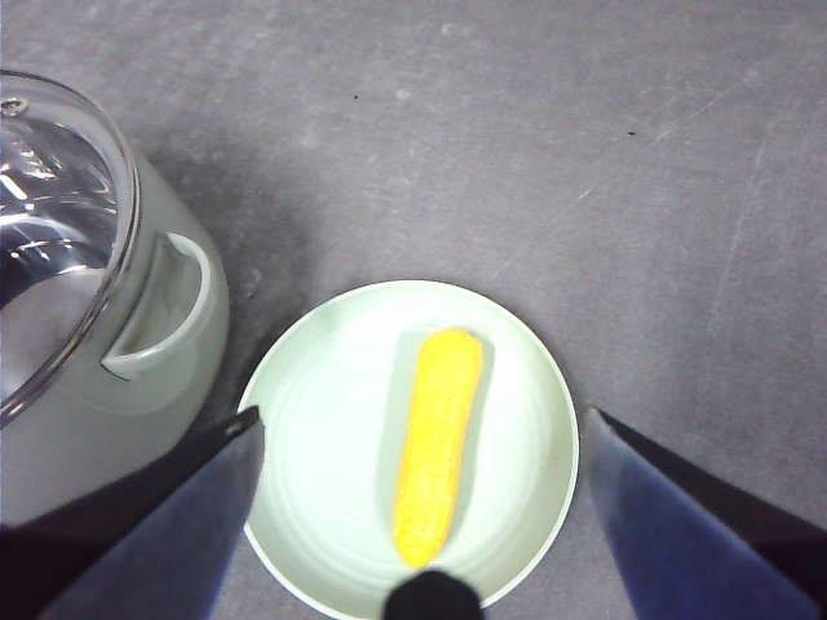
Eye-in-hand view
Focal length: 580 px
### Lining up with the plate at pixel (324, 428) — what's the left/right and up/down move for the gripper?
6.1 cm left and 12.9 cm down

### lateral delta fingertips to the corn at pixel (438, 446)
0.9 cm right

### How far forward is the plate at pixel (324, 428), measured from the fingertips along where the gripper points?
approximately 19.6 cm

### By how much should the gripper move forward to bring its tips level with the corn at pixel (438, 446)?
approximately 15.3 cm

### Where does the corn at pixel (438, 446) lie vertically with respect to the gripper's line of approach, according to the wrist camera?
11.3 cm down

